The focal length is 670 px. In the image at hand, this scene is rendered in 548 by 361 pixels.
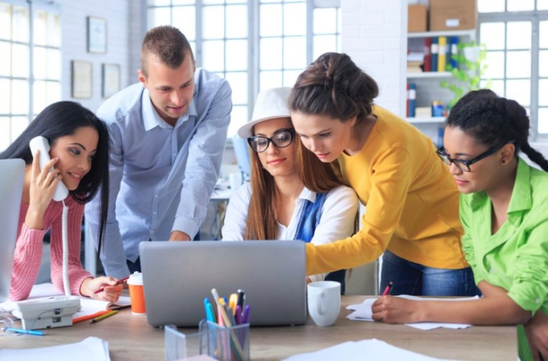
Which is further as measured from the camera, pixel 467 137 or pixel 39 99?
pixel 39 99

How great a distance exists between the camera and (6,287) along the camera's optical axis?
4.93 ft

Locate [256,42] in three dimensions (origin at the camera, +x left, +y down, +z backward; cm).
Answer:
(21, -162, -786)

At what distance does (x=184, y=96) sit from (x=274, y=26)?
19.1ft

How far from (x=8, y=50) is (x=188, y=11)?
8.39 ft

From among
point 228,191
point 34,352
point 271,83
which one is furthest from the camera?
point 271,83

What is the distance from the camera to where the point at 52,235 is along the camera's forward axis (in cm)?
201

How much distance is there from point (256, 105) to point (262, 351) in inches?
34.4

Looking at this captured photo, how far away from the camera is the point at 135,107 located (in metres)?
2.44

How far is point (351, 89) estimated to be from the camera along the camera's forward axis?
69.3 inches

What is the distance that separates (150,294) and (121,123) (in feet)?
3.66

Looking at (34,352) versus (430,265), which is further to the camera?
(430,265)

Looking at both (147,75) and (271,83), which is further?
(271,83)

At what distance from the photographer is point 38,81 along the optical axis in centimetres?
646

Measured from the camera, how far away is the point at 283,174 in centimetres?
199

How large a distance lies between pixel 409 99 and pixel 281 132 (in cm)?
487

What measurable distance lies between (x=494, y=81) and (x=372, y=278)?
5.54 meters

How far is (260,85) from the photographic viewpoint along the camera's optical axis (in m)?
7.91

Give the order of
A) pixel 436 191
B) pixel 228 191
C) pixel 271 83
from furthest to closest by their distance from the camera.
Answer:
pixel 271 83 → pixel 228 191 → pixel 436 191

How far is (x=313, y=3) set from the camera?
7.70 meters

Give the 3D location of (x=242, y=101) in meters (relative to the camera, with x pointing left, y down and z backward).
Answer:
(0.38, -0.93, -7.93)

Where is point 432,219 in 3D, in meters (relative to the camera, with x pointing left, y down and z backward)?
(-0.48, 0.12, -2.02)

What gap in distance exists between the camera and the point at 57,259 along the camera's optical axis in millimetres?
1983
